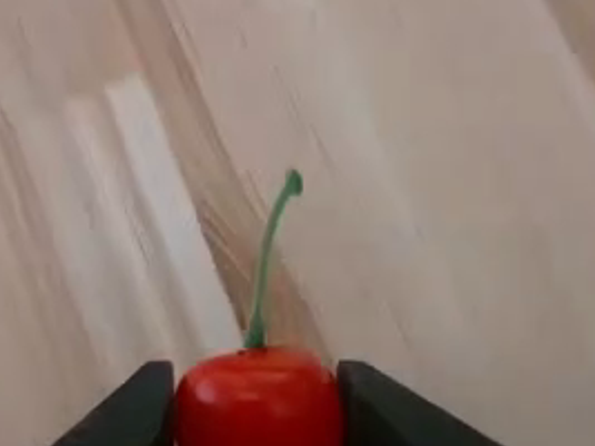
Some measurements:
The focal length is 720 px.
Input: Estimate the real-world distance between the surface at [112, 175] and the surface at [239, 212]. Reply in plain English.
Output: The vector from the surface at [112, 175] to the surface at [239, 212] has a length of 0.028 meters.
Input: Estimate the real-world distance between the surface at [355, 424] and the surface at [411, 172]. Reply in plain English.
Output: The vector from the surface at [355, 424] to the surface at [411, 172] has a length of 0.078 meters.
Input: Estimate the real-world distance between the surface at [457, 25] and the surface at [498, 166]. Reply in plain English.
Output: The vector from the surface at [457, 25] to the surface at [498, 166] has a length of 0.035 meters.
Input: Can you tell how far the surface at [498, 166] is from the camera? Reply in plain English.
Output: The range from the camera to the surface at [498, 166] is 0.163 meters.
Input: What's the z-distance of the surface at [239, 212] from the camera? Reply in plain English.
Output: The photo places the surface at [239, 212] at a depth of 0.151 meters.
Input: Identify whichever of the surface at [457, 25] and the surface at [47, 161] lies farther from the camera. Reply in plain English.
Output: Of the surface at [457, 25] and the surface at [47, 161], the camera is farther from the surface at [457, 25].
Input: Which of the surface at [355, 424] or the surface at [112, 175] is the shorter distance from the camera? Reply in plain English.
Output: Between the surface at [355, 424] and the surface at [112, 175], the one more in the foreground is the surface at [355, 424].
Input: What is the depth value of the surface at [411, 172]? Reply in plain English.
Output: The scene depth at the surface at [411, 172] is 0.160 meters.
